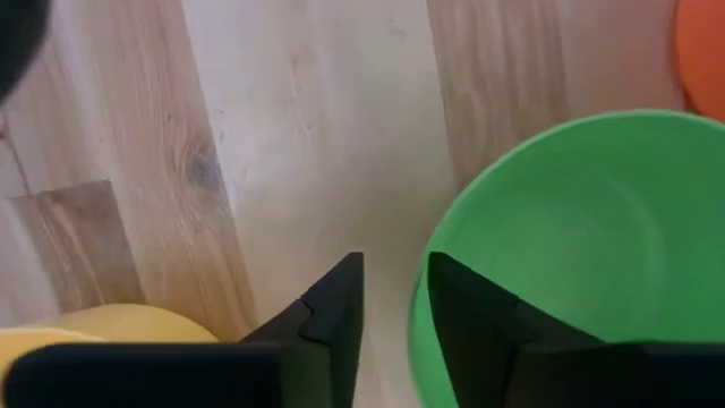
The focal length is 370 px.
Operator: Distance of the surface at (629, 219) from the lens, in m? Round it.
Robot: 0.14
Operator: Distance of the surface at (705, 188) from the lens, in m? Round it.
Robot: 0.12
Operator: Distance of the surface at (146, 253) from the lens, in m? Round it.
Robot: 0.15
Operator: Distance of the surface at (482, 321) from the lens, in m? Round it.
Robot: 0.07
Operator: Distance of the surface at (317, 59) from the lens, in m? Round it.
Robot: 0.14
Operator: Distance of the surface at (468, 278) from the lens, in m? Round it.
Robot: 0.09
